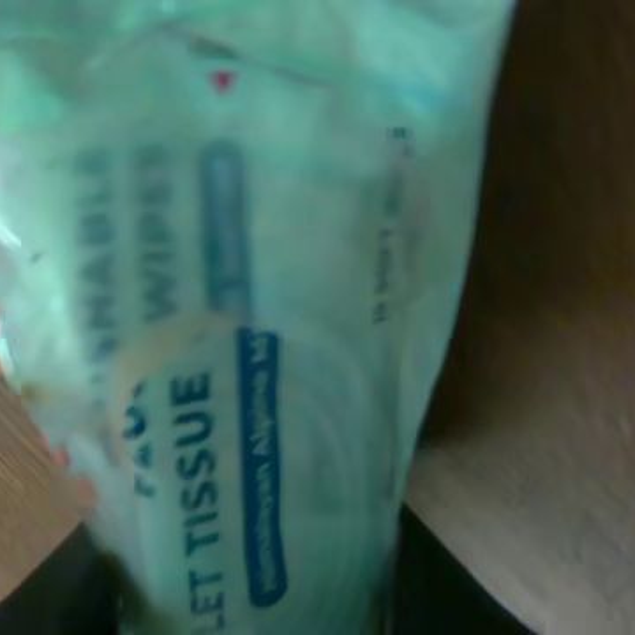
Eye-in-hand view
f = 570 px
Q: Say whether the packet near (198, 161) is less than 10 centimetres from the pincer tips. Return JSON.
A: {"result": true}
